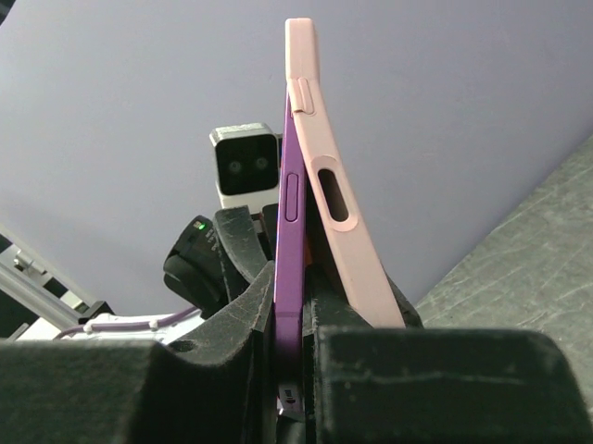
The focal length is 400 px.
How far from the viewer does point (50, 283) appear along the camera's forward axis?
2.627 feet

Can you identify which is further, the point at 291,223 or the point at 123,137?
the point at 123,137

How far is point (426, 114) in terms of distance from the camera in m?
0.66

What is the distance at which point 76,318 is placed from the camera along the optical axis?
0.77m

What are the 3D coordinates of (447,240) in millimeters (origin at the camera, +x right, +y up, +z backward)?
(270, -32, -709)

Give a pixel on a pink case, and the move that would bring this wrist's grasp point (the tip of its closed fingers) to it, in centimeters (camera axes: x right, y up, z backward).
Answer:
[332,199], offset (1.0, 2.4, 3.6)

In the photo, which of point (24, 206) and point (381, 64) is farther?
point (24, 206)

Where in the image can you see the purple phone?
(288,250)

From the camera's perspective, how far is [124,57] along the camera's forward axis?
0.67 m

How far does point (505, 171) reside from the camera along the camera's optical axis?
0.68m

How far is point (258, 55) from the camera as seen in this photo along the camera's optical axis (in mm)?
651

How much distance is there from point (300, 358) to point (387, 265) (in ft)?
2.32

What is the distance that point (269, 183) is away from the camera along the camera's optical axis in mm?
281

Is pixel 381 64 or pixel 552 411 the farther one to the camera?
pixel 381 64

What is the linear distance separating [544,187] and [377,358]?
2.406 feet

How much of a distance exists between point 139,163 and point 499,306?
618 mm

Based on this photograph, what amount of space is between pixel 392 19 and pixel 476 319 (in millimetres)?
477

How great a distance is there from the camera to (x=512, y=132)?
662 millimetres

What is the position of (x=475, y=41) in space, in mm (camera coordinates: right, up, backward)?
(290, 292, -632)
